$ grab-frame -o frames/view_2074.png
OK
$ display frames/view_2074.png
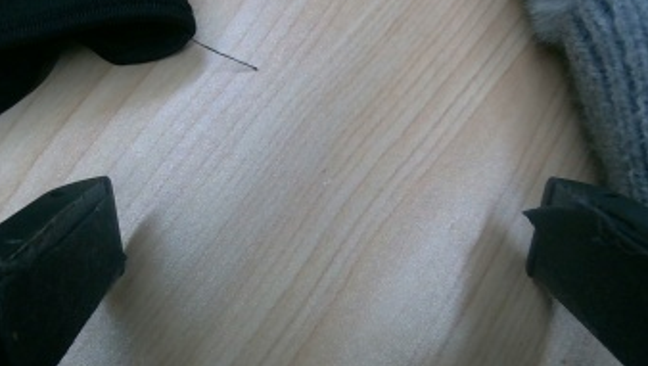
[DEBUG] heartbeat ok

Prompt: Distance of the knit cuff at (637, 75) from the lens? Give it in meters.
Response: 0.097 metres

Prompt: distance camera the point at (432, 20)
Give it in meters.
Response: 0.121 metres

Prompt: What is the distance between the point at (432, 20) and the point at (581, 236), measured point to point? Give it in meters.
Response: 0.074 metres

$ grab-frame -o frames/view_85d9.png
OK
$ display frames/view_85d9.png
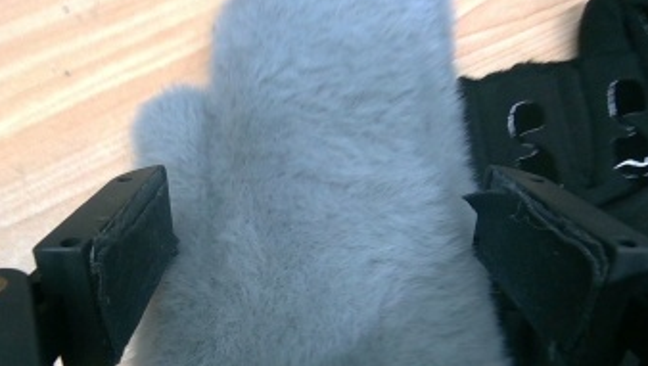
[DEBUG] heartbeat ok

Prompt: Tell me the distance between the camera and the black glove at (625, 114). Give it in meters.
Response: 0.134 metres

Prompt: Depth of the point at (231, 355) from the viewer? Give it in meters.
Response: 0.095 metres

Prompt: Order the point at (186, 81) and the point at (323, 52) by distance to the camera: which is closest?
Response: the point at (323, 52)

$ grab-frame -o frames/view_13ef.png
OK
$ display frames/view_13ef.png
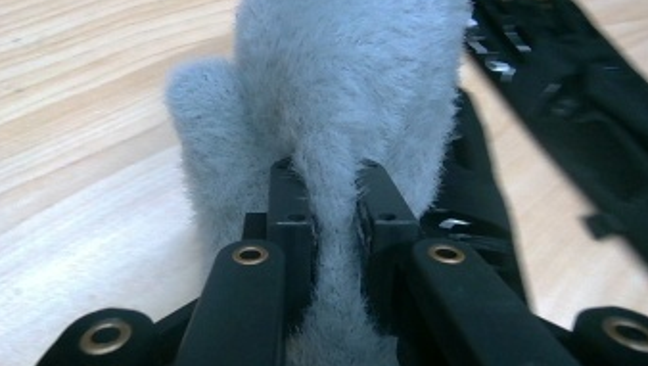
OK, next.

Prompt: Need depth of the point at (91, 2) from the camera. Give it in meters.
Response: 0.216 metres

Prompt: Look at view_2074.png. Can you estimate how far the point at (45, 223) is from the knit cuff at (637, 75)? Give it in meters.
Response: 0.122 metres

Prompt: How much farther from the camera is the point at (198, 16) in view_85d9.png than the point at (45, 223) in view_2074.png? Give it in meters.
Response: 0.099 metres

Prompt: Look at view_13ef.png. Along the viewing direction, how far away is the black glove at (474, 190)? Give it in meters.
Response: 0.196 metres

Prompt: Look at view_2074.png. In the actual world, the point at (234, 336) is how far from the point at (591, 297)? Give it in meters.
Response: 0.068 metres

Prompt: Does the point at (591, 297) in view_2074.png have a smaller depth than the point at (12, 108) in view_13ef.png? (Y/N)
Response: Y

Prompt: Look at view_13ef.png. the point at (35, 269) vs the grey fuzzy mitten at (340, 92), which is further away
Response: the point at (35, 269)

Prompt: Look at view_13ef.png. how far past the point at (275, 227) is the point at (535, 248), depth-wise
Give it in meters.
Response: 0.126 metres

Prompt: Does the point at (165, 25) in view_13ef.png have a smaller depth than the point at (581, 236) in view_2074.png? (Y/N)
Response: N

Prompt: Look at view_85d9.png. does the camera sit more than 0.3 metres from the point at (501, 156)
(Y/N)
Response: N

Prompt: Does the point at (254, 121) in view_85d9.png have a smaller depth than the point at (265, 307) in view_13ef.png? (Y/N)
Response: N

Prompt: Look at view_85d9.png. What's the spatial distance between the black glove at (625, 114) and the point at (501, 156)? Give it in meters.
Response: 0.045 metres

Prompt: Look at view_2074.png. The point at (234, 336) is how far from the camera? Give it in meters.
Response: 0.087 metres

